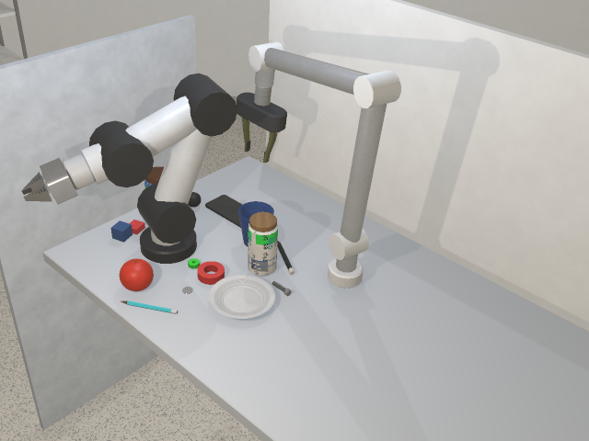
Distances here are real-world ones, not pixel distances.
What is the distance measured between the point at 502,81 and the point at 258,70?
1.827 feet

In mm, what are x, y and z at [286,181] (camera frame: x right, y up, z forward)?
(-22, 110, 1905)

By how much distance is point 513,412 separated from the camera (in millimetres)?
1267

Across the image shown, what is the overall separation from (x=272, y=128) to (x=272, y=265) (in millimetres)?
352

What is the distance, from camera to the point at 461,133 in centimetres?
157.7

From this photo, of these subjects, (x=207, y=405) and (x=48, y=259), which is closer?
(x=48, y=259)

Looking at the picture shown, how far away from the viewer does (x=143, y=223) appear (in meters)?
1.68

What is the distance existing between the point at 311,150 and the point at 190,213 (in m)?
0.53

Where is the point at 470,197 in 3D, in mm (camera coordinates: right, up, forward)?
(425, 54, 1632)

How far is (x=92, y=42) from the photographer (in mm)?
1743

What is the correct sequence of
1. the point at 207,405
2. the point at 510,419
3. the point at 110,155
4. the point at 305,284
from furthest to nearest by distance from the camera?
the point at 207,405 → the point at 305,284 → the point at 110,155 → the point at 510,419

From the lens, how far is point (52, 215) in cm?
186.9

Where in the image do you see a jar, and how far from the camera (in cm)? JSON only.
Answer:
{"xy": [262, 243], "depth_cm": 149.8}

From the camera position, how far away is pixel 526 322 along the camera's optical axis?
57.88 inches

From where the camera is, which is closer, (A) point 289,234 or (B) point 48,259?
(B) point 48,259

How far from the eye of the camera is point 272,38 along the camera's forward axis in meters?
1.87

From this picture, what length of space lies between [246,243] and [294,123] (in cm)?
46.8

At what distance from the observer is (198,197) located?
175.7 centimetres

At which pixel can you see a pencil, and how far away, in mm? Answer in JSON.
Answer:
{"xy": [151, 307], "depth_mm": 1444}
